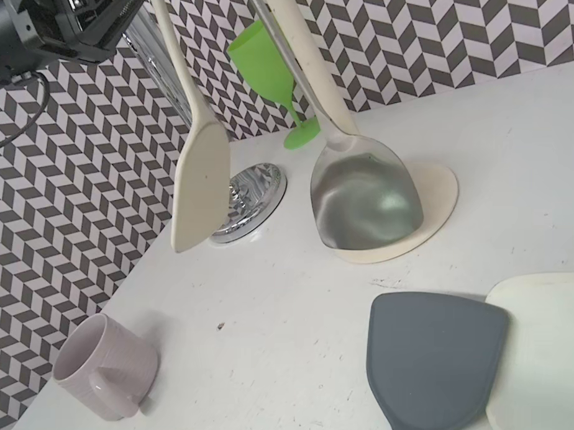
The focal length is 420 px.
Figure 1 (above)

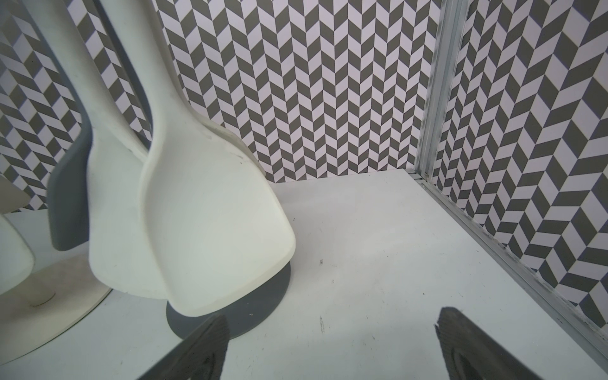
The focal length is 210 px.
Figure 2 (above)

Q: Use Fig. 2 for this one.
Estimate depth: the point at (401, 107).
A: 17.8 inches
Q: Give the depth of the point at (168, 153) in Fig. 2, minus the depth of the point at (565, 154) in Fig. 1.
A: -11.4 inches
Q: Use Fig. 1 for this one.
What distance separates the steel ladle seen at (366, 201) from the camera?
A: 15.5 inches
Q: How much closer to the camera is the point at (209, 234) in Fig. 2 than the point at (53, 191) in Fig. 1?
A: 20.7 inches
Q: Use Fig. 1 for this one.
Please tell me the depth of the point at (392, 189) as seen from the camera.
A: 15.5 inches
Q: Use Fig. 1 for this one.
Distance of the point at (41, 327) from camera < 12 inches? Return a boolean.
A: False
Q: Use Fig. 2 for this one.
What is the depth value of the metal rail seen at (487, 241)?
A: 12.9 inches
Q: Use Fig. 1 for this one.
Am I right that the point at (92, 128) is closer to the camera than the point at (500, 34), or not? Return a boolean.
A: False
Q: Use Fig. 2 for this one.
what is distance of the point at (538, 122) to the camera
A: 10.4 inches
